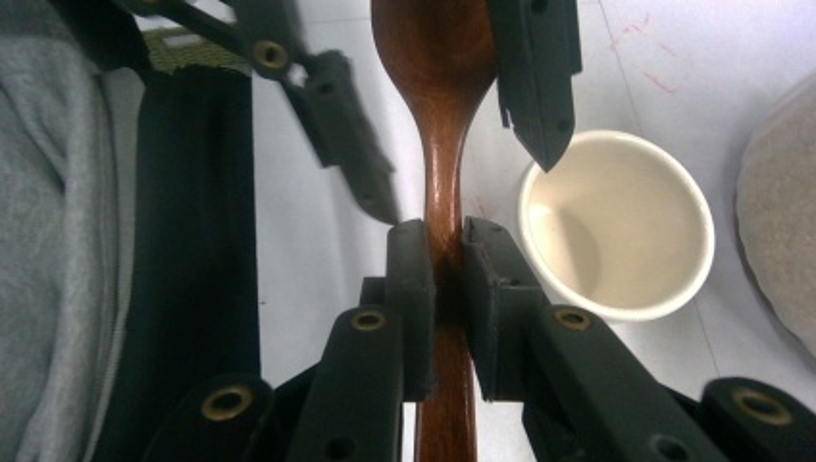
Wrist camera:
1. How wide is the small white cup at 616,224 from the gripper's point of view? (in meters)
0.062
2. What's the camera's distance to the small white cup at 616,224? (in meters)
0.170
